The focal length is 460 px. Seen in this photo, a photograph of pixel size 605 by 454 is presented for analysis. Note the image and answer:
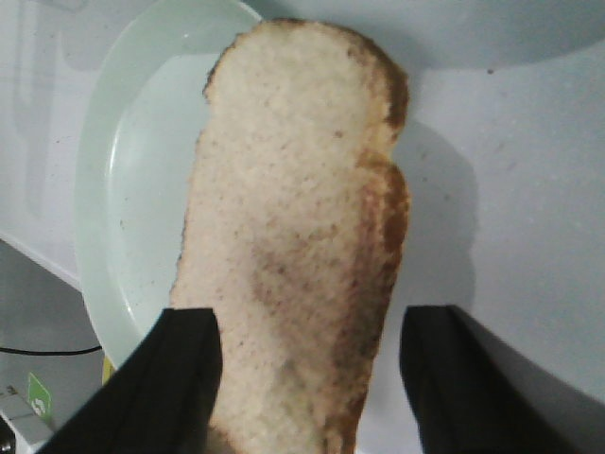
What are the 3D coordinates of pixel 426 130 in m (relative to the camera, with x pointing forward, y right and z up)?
(0.161, 0.044, 0.030)

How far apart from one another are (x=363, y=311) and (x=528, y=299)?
52 millimetres

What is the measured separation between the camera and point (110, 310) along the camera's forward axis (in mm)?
265

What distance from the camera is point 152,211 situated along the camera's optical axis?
0.261 m

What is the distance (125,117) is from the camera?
0.876 ft

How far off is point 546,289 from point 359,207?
6.1cm

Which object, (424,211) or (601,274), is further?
(424,211)

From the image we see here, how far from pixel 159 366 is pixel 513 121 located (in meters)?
0.121

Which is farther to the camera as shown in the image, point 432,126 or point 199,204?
point 199,204

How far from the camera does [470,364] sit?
0.090 meters

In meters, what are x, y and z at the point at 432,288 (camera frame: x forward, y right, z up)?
(0.159, 0.045, -0.025)

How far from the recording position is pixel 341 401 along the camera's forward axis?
13.2 centimetres

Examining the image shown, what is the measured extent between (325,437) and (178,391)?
6.6 cm

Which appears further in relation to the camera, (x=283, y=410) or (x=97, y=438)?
(x=283, y=410)

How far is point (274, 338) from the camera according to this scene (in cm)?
14.9

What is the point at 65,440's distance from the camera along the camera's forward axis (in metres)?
0.072

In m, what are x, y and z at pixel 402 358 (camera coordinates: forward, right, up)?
(0.115, 0.025, -0.035)

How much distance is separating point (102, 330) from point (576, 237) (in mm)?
231

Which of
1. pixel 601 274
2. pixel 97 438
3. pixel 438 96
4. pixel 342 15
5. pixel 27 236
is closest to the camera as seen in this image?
pixel 97 438

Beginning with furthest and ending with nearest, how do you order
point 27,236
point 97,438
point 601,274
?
point 27,236 > point 601,274 > point 97,438

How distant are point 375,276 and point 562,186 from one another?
6.0 cm

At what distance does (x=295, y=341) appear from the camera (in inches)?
5.60

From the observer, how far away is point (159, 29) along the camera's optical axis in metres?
0.229
